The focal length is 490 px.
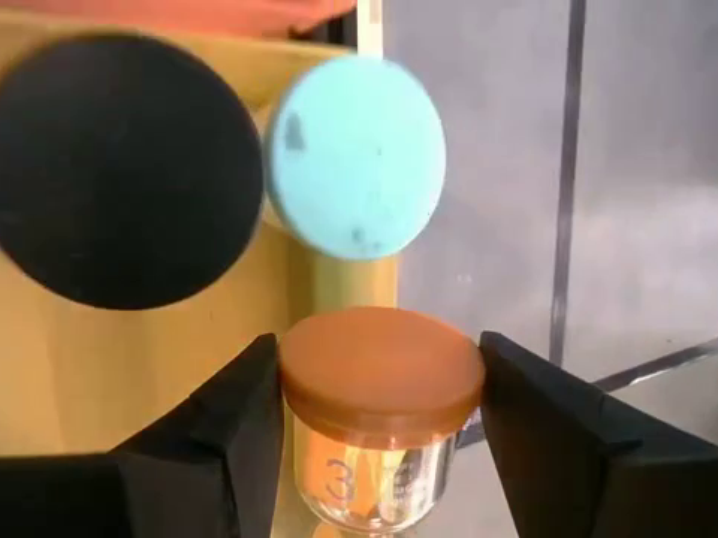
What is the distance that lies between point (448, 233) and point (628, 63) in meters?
0.96

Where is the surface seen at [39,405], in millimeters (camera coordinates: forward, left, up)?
(163, 112, -48)

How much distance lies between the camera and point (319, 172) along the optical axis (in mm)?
96

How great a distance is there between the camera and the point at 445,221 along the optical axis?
1.35 metres

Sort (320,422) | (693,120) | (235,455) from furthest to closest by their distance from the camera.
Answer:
1. (693,120)
2. (320,422)
3. (235,455)

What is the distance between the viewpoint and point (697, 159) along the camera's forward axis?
2.01 metres

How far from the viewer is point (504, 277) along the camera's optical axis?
1.52 meters

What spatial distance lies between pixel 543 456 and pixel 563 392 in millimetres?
10

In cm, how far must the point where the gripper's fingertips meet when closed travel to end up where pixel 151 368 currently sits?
11.4

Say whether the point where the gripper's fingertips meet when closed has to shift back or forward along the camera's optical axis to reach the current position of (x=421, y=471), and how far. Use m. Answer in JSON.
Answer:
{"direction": "back", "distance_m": 0.021}

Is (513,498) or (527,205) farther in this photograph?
(527,205)

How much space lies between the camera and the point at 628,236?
184.5 cm

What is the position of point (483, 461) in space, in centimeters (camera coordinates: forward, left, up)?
(161.9, -41.5, -64.1)

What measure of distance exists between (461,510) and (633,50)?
1669 mm

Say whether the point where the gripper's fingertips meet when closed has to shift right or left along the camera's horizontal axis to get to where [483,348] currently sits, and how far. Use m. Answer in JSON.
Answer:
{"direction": "right", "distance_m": 0.019}

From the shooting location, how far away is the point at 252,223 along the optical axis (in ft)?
0.29

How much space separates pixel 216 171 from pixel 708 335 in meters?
2.82

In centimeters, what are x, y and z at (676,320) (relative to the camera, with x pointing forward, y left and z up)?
(214.0, -138.7, -22.5)

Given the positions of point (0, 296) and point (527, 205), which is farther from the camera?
point (527, 205)

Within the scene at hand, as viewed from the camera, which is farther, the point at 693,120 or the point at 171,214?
the point at 693,120

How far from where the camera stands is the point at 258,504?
0.07 metres

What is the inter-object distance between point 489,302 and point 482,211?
287 millimetres

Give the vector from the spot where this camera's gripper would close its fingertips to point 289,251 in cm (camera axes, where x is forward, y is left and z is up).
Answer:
(9.2, 3.6, 2.6)

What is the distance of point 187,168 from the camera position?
0.08 m

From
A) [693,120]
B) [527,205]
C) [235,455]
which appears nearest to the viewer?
[235,455]

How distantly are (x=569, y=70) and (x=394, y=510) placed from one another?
1713 millimetres

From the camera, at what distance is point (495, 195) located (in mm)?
1442
